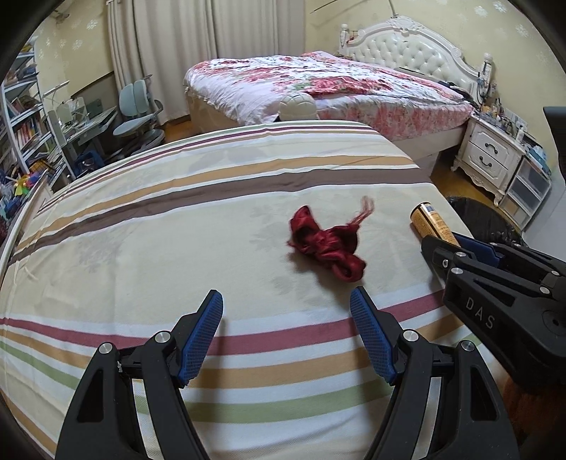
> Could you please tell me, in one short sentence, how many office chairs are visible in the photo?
There is one office chair visible.
> please estimate depth for the crumpled red cloth @ 327,244
Answer in mm.
The camera is 131 millimetres from the crumpled red cloth @ 327,244.
> camera to the point at 341,214 distance pls
Answer in mm.
About 176 millimetres from the camera.
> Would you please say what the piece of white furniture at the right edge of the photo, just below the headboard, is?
A white nightstand with drawers
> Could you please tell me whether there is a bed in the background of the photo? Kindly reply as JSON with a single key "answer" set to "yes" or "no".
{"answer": "yes"}
> What's the distance to the point at 257,373 from the camera position, in mm?
Its depth is about 100 millimetres.
> What's the depth of the point at 284,69 in this frame, in mm?
Somewhere near 812 millimetres.
